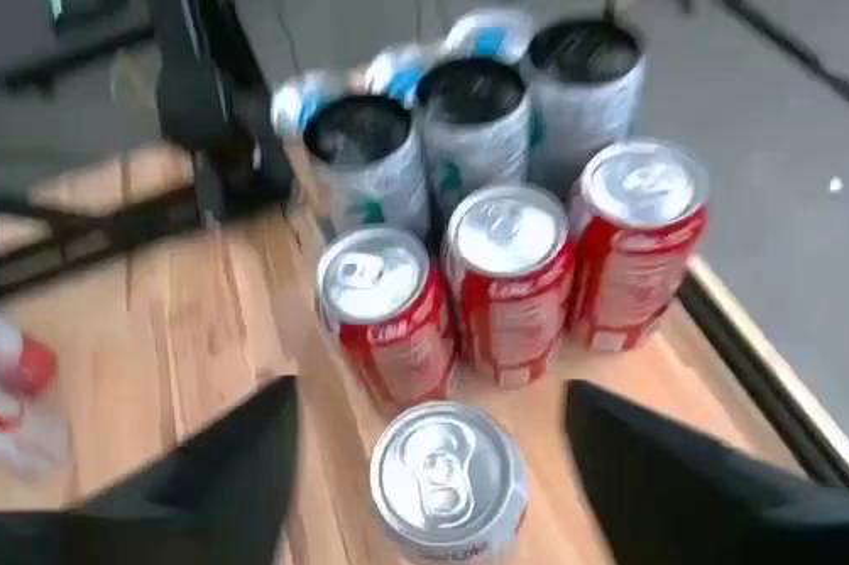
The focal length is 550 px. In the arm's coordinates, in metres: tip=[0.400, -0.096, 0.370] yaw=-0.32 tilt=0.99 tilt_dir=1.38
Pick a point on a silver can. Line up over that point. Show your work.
Silver can: pixel (447, 479)
Spot straight below the gripper: (482, 531)
Offset right in the picture ≈ -0.012 m
Offset up in the picture ≈ 0.020 m
Picture right, in the arm's axes = (cos(yaw), sin(yaw)) = (cos(-0.32), sin(-0.32)) = (0.949, -0.315)
Picture up, in the arm's axes = (-sin(yaw), cos(yaw)) = (0.315, 0.949)
Move = offset right × picture right + offset up × picture up = -0.012 × (0.949, -0.315) + 0.020 × (0.315, 0.949) = (-0.005, 0.023) m
New position = tip + move = (0.400, -0.096) + (-0.005, 0.023) = (0.395, -0.073) m
Length of the move = √((-0.005)² + 0.023²) = 0.024 m
Already lined up (within 0.02 m)? 0.024 ≥ 0.02, so no
